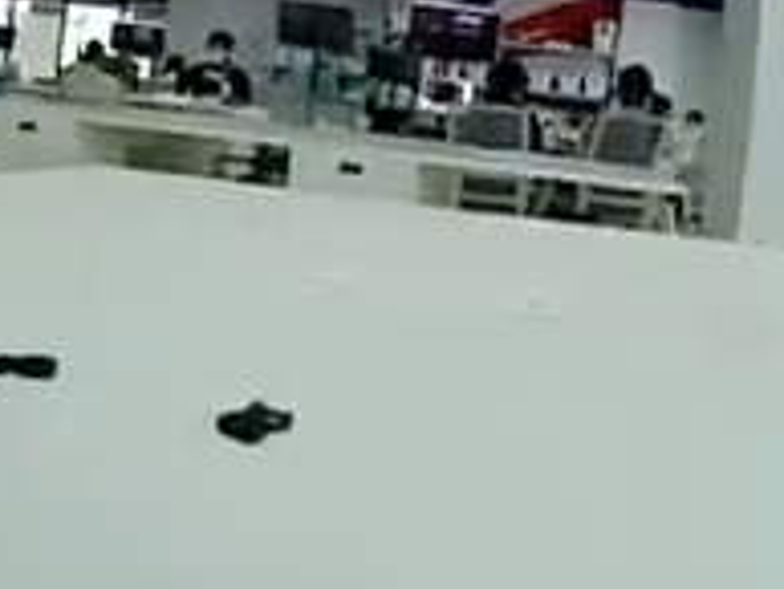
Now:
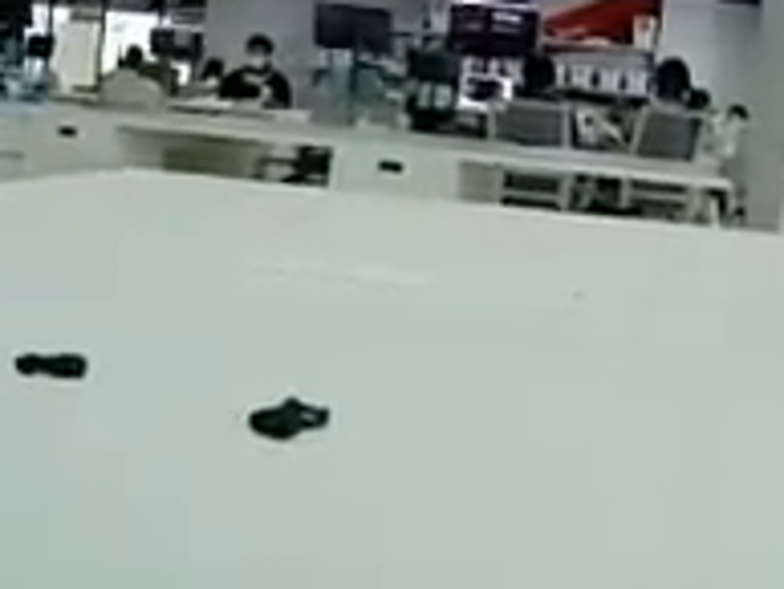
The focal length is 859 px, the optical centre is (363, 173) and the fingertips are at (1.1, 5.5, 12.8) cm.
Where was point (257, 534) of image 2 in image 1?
[235, 537]
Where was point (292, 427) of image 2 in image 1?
[258, 430]
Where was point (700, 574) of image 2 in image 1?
[667, 581]
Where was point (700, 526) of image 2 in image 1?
[666, 534]
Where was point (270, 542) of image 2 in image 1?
[247, 545]
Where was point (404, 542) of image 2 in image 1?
[376, 544]
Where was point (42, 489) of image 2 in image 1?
[18, 488]
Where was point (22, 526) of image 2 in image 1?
[2, 525]
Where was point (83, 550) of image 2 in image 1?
[63, 549]
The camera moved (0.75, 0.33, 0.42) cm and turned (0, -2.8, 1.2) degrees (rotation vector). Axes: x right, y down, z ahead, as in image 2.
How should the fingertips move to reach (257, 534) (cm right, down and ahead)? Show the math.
In image 1: (235, 537)
Lens distortion: large, but it mostly cancels out here
Corrected for the turn = (235, 537) rotated by (0, 2.8, -1.2) degrees = (285, 537)
Disparity in x = 285 − 257 = 28 px
Pixels from centre = 285 − 363 = -78 px
Depth = (focal length × move right − pixels from centre × move ahead) / disparity = (859 × 0.75 − (-78) × 0.42) / 28 = (644.25 − (-32.76)) / 28 = 677.01 / 28 = 24.2 cm
Right of the camera ≈ -3.2 cm
Down from the camera ≈ 10.9 cm
Offset = (right, down, depth) − fingertips = (-3.2, 10.9, 24.2) − (1.1, 5.5, 12.8) = (-4.3, 5.4, 11.4) cm
Between the fingers? no
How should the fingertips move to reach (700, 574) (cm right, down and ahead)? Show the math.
In image 1: (667, 581)
Lens distortion: too large to triangulate
Estimated depth ≈ 23.3 cm
Right of the camera ≈ 10.6 cm
Down from the camera ≈ 12.6 cm
Offset = (right, down, depth) − fingertips = (10.6, 12.6, 23.3) − (1.1, 5.5, 12.8) = (9.5, 7.1, 10.5) cm
Between the fingers? no
